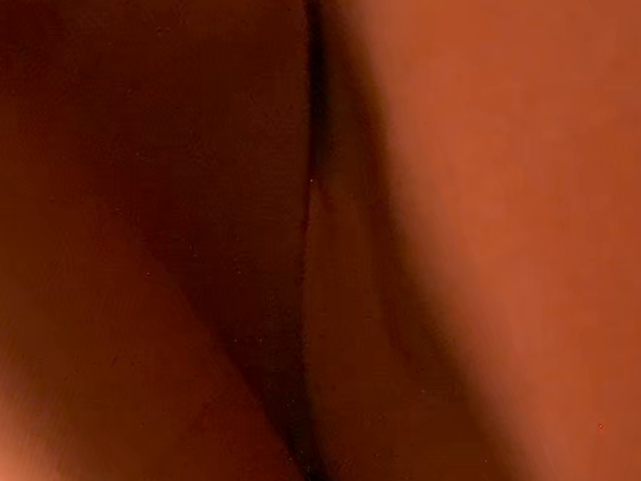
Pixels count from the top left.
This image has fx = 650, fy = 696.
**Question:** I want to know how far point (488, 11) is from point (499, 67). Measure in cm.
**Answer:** 0.5

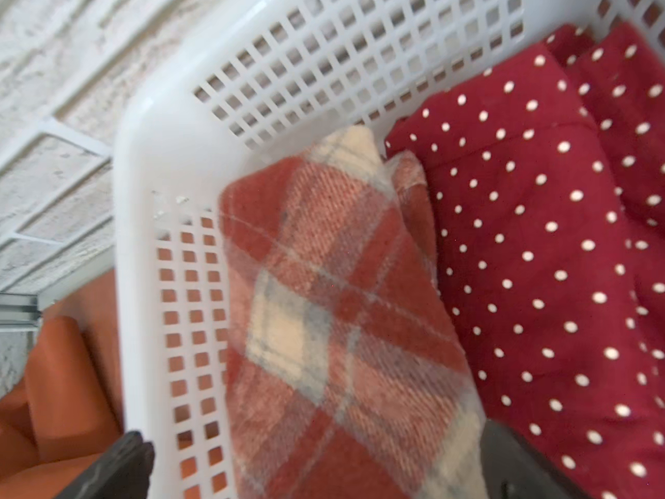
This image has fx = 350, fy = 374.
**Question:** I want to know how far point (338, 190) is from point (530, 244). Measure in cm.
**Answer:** 8.1

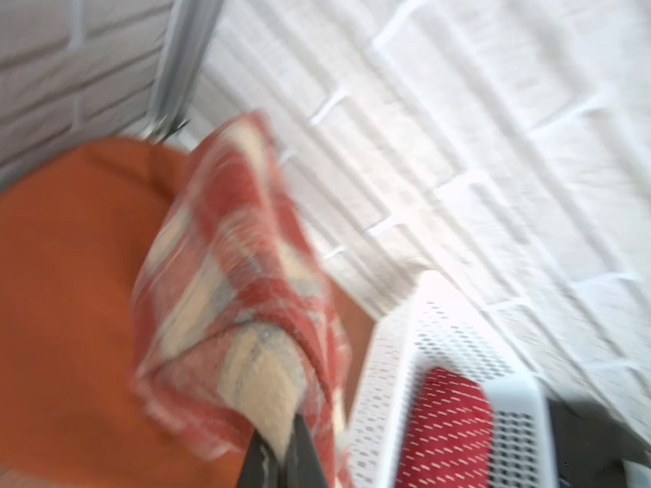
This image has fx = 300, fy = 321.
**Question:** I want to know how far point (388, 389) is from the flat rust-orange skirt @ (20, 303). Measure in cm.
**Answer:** 32.7

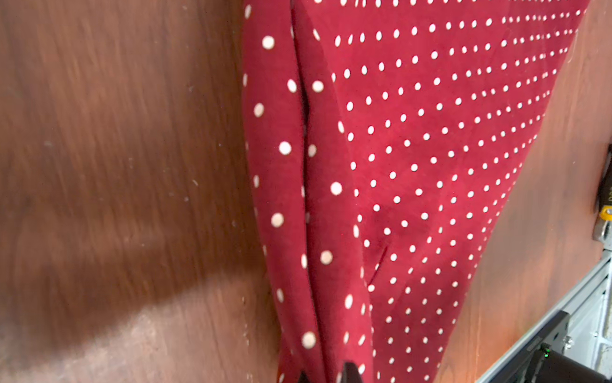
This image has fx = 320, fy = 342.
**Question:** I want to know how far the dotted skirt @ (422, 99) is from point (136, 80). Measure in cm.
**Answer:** 12.5

